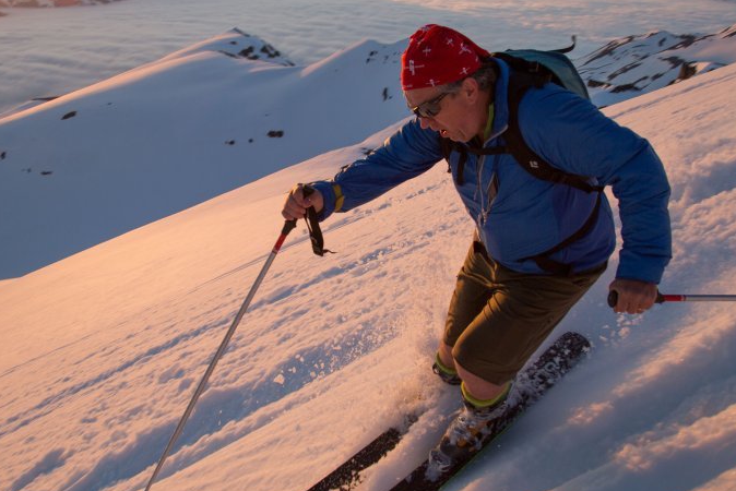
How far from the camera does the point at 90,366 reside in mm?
6175

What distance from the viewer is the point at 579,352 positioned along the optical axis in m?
3.46

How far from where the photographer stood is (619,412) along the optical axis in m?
2.88

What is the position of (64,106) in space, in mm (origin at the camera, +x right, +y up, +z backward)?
(-33433, 15393, -54520)

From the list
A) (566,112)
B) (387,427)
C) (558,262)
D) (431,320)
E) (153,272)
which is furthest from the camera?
(153,272)

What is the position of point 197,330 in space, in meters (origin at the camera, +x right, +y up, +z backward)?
(-2.00, -0.97, -6.01)

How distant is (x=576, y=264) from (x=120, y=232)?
44.7m

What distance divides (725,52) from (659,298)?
88.7m

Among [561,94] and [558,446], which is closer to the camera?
[561,94]

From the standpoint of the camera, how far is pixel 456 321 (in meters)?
3.29

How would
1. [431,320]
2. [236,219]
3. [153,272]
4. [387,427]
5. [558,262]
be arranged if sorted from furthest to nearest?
1. [236,219]
2. [153,272]
3. [431,320]
4. [387,427]
5. [558,262]

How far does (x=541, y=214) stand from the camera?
2.61 metres

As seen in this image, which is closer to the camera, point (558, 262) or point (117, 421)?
point (558, 262)

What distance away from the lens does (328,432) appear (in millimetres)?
3691

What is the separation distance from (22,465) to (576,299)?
505 centimetres

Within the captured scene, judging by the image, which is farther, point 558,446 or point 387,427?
point 387,427

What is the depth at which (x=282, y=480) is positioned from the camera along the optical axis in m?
3.50

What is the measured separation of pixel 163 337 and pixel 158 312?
1127mm

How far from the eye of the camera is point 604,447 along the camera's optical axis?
277cm

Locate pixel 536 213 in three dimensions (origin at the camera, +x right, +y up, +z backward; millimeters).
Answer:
(835, 167, -2608)

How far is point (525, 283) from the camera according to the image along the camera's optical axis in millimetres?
2786

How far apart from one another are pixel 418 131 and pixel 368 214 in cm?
513

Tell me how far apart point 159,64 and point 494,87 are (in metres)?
78.9
